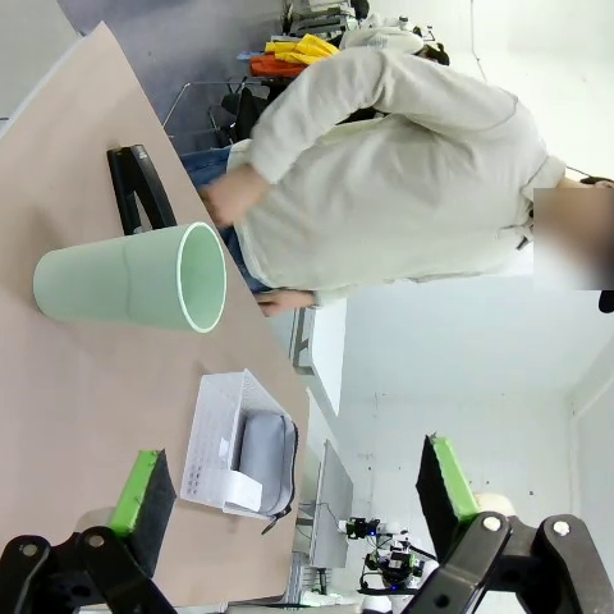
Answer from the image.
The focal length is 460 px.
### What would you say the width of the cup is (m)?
0.072m.

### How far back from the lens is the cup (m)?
0.335m.

